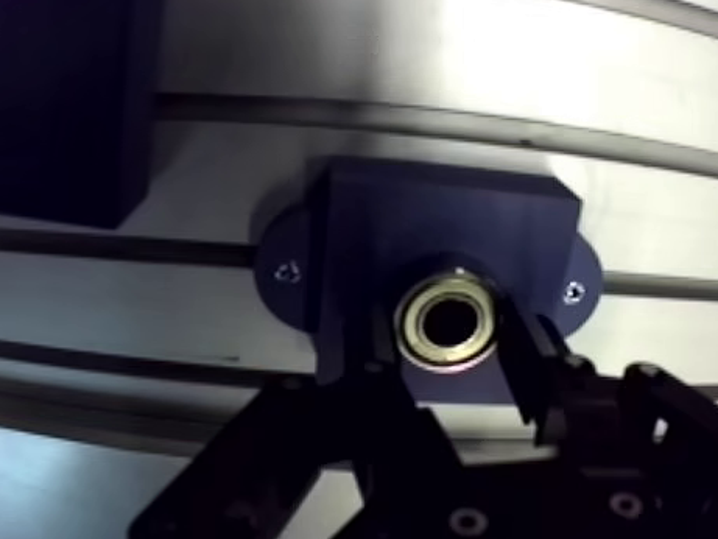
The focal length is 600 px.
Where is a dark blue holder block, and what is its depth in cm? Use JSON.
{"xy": [399, 218], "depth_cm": 16.9}
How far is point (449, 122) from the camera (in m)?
0.185
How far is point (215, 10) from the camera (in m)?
0.167
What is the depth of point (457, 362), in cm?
17.8
